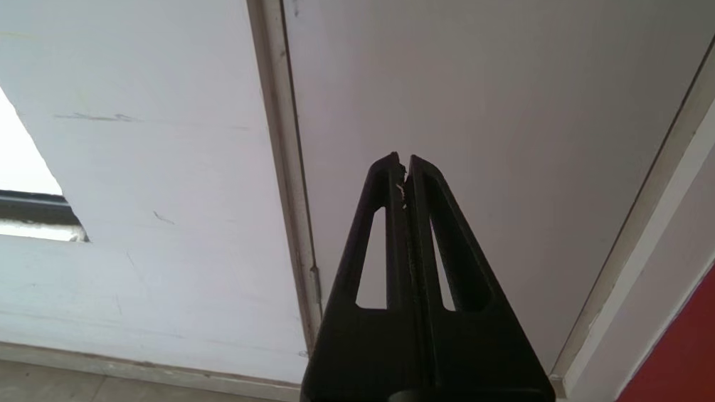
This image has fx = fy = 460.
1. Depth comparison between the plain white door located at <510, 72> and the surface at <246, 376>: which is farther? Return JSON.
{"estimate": "surface at <246, 376>"}
